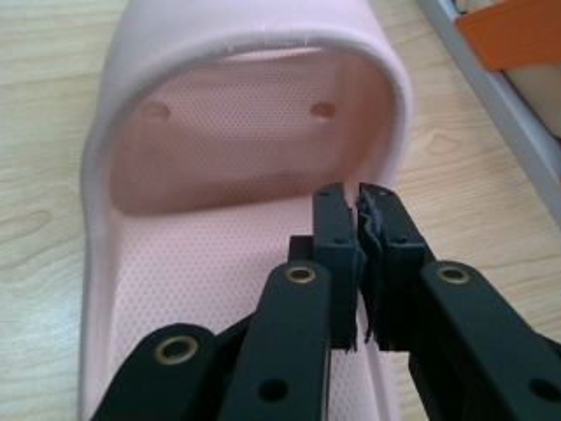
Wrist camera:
**what depth is the pink slipper located at (232, 176) at
(Unit: centimeters)**
15.7 cm.

**How far is the point at (377, 311) from where the picture was taken (centimeters)?**
8.2 cm.

**How far is it from the point at (260, 227) over to the pink slipper located at (232, 176) (centimeters)?**
2.7 cm.

**What's the distance to the point at (49, 328) from the camera position (centimeters)?**
12.9 cm.

**Which sits further from the lens, the point at (25, 320) or the point at (28, 23)?**
The point at (28, 23).

